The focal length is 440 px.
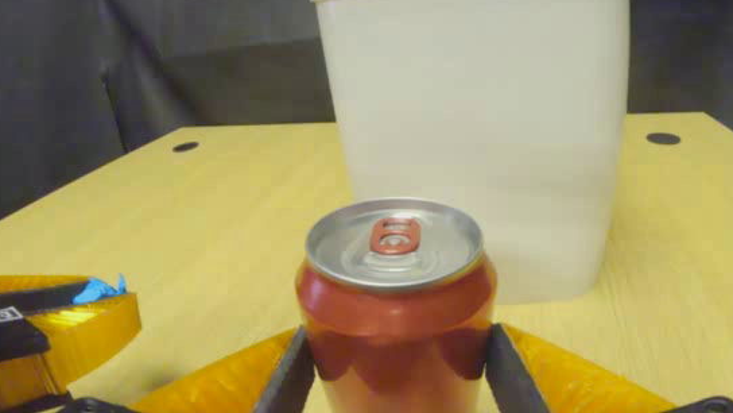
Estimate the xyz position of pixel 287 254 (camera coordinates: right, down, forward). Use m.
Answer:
(-0.078, 0.055, 0.422)

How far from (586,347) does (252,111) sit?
853 mm

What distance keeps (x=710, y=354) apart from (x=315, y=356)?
0.849 ft

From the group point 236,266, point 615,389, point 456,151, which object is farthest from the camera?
point 236,266

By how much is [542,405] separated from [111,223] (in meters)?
0.606

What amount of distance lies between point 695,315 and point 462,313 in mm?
253

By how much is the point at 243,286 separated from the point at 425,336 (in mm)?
299

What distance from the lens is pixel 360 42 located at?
0.764ft

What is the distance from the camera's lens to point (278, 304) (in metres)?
0.349

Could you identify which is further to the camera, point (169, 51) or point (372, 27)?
point (169, 51)

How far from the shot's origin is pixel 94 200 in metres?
0.625

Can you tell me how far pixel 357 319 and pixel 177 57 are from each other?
99.2 centimetres

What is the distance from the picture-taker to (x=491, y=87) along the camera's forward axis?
22.6 centimetres

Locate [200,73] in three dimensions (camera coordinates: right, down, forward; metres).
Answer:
(-0.392, -0.333, 0.900)

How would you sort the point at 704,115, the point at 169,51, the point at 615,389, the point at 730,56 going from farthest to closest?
the point at 169,51
the point at 704,115
the point at 730,56
the point at 615,389

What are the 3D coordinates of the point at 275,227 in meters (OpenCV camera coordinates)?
(-0.102, 0.028, 0.478)

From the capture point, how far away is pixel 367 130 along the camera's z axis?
0.873 ft

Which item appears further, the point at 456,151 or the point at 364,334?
the point at 456,151

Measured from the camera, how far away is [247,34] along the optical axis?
0.824m

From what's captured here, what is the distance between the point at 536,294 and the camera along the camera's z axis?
302mm

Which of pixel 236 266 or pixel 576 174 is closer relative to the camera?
pixel 576 174

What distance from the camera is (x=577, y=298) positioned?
0.979 feet

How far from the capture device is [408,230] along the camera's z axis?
0.132 metres
